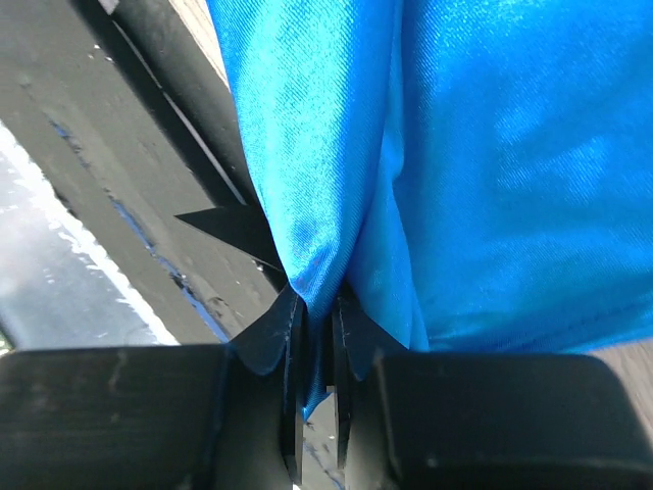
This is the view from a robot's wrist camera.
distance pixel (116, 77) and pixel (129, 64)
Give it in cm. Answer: 0.7
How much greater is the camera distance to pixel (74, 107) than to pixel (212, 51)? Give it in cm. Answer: 4.9
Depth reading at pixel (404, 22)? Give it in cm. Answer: 9.0
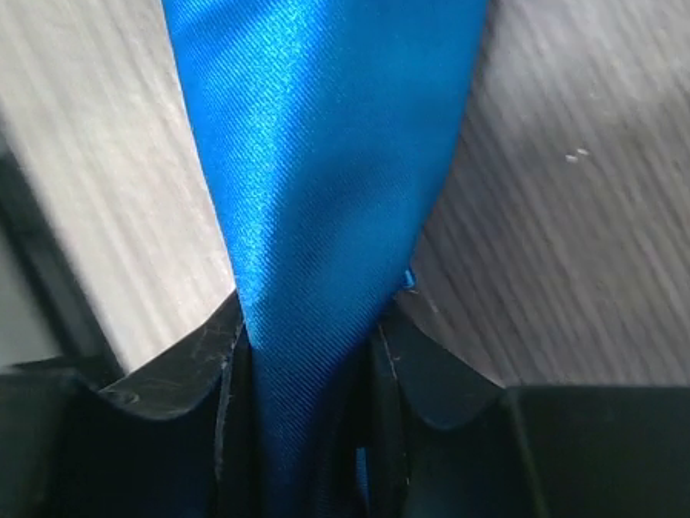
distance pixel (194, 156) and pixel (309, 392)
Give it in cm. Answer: 9.1
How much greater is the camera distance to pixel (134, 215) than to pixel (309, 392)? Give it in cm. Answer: 8.7
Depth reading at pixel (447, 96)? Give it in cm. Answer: 11.0
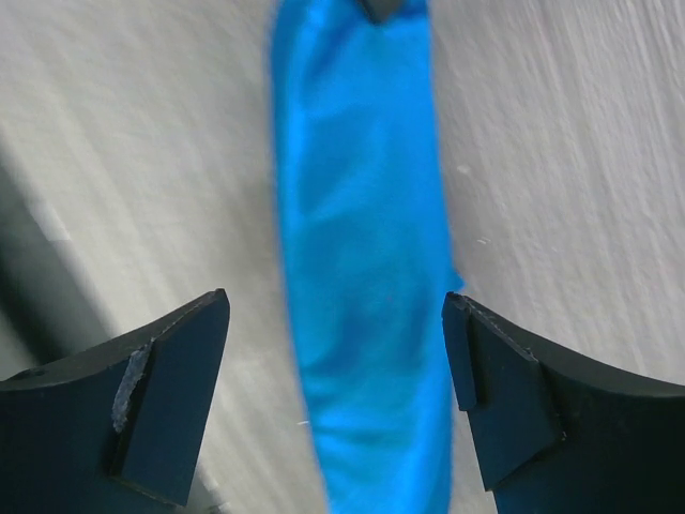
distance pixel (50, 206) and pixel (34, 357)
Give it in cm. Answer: 7.4
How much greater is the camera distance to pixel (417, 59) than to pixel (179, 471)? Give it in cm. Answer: 6.5
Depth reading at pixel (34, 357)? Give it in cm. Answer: 19.5
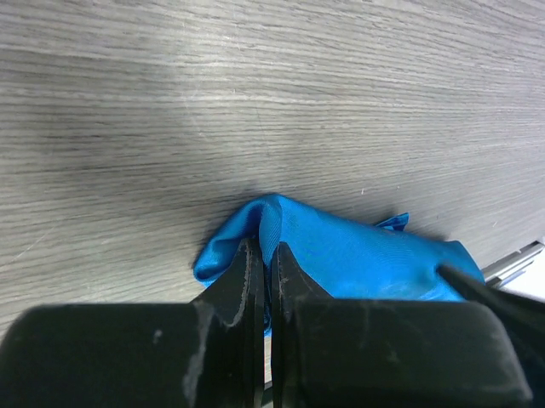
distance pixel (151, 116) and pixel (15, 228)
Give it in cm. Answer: 5.2
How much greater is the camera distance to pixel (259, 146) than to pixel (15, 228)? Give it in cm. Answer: 3.4
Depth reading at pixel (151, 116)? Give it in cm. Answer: 10.3
